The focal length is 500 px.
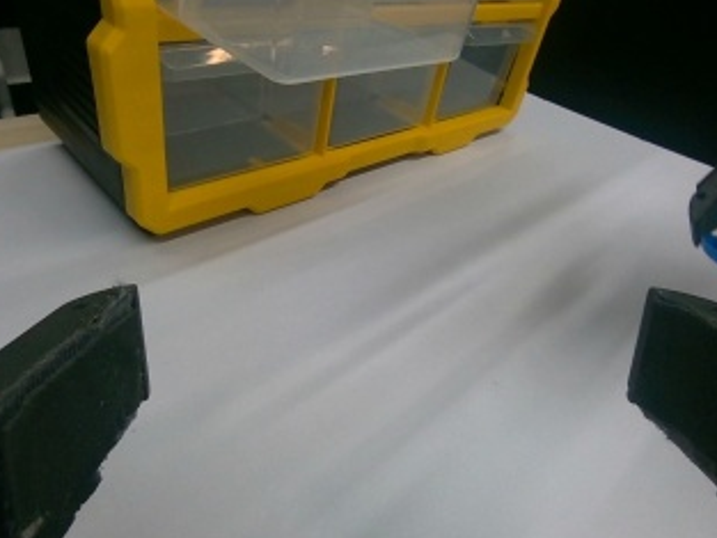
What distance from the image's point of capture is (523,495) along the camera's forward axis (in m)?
0.200

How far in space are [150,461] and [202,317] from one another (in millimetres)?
78

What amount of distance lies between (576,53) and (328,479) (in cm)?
88.0

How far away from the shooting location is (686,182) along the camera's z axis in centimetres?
47.7

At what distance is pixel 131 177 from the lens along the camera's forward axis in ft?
0.817

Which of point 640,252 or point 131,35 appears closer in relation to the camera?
point 131,35

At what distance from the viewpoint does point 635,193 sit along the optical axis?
0.439 metres

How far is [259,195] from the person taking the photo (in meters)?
0.311

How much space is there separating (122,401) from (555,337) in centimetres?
24.7

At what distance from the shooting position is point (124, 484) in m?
0.176

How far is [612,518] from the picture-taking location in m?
0.199

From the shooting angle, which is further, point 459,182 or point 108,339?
point 459,182

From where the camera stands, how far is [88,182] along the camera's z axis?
31.8 centimetres

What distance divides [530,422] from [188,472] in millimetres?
149

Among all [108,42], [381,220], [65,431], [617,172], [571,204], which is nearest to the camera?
[65,431]

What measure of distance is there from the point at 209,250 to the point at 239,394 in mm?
103

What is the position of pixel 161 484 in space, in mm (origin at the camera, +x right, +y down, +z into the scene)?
(-72, 79, 178)

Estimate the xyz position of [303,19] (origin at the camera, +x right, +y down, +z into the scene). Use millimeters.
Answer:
(-20, -91, 181)

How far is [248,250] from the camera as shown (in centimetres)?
29.1

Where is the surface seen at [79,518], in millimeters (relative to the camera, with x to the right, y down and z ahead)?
(-94, 84, 163)

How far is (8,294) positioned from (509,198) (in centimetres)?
33.7

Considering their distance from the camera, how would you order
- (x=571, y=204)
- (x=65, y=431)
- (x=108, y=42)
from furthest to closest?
1. (x=571, y=204)
2. (x=108, y=42)
3. (x=65, y=431)

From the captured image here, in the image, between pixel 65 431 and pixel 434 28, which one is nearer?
pixel 65 431
